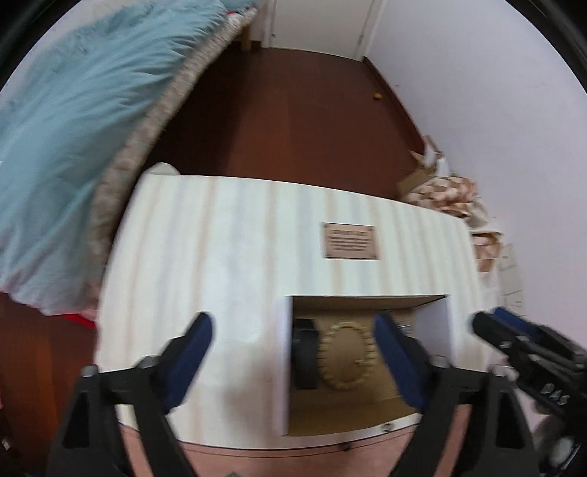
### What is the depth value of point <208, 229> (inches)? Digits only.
10.8

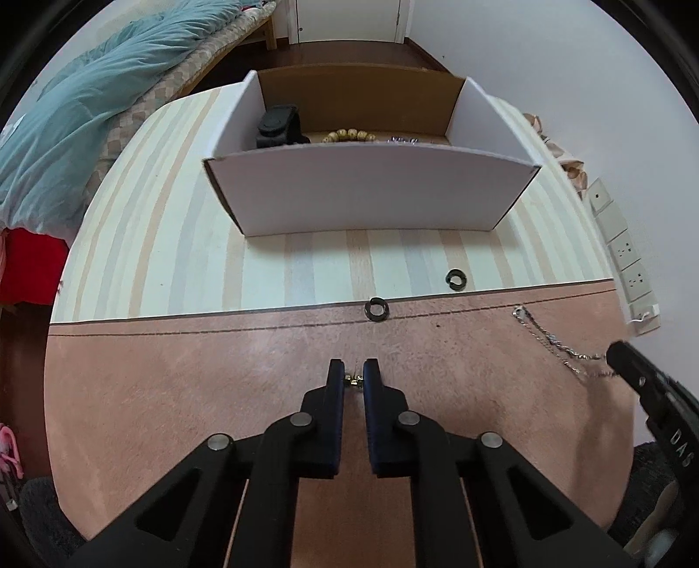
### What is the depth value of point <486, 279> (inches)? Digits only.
6.4

